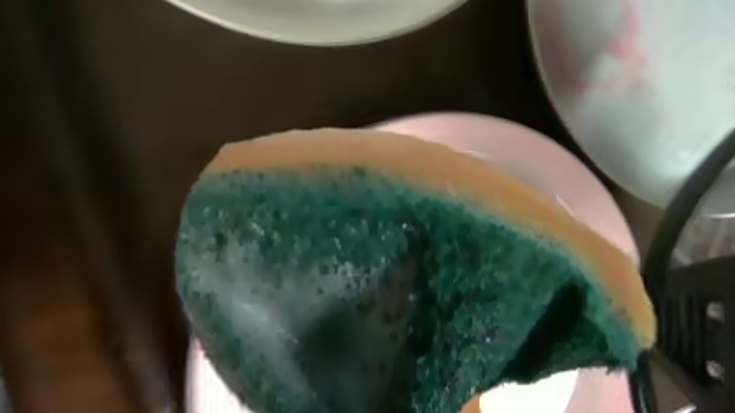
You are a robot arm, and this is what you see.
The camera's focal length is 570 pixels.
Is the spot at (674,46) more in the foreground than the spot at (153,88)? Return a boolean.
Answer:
false
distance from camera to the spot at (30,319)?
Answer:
188 millimetres
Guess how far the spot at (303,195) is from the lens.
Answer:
70 millimetres
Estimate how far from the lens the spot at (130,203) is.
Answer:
196 millimetres
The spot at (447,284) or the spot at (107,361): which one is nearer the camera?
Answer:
the spot at (447,284)
